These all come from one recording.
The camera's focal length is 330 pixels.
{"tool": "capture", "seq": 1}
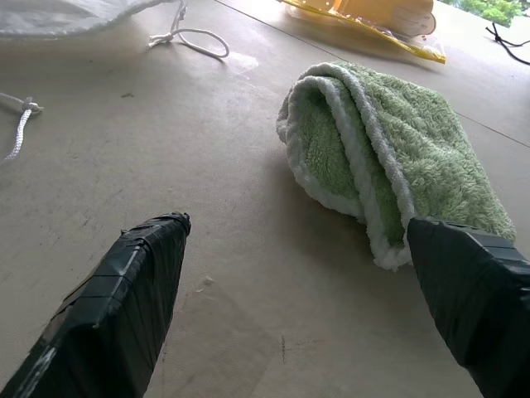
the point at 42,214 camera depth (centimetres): 15.0
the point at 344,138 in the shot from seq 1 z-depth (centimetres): 18.1
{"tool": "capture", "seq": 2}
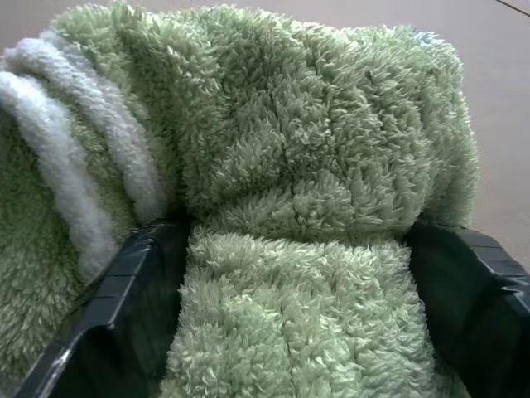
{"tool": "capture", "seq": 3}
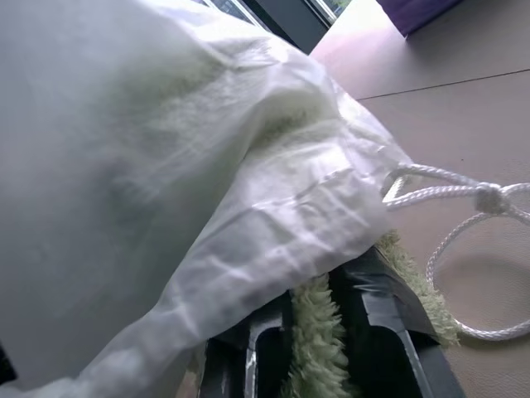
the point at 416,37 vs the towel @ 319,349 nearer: towel @ 319,349
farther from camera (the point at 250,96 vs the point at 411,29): point at 411,29
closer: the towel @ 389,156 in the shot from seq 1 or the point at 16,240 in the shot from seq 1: point at 16,240 in the shot from seq 1
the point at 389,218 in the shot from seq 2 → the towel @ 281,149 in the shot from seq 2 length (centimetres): 3.0
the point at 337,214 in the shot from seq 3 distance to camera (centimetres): 6.5
